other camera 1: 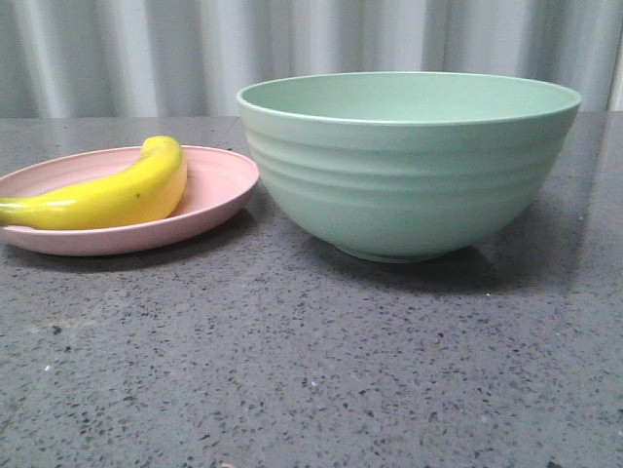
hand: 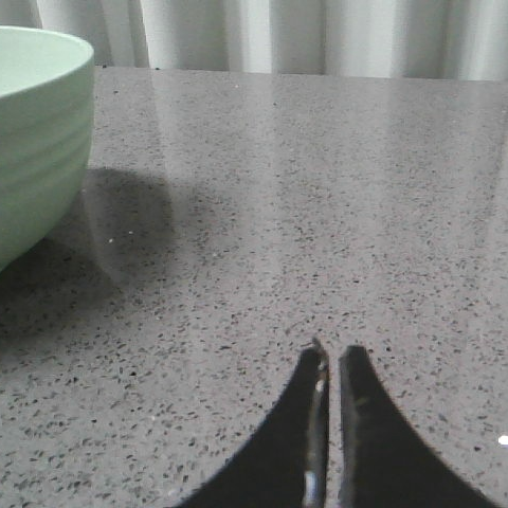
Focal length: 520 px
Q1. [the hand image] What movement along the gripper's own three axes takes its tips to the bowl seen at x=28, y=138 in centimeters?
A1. 10.8 cm to the left, 4.0 cm up and 9.4 cm forward.

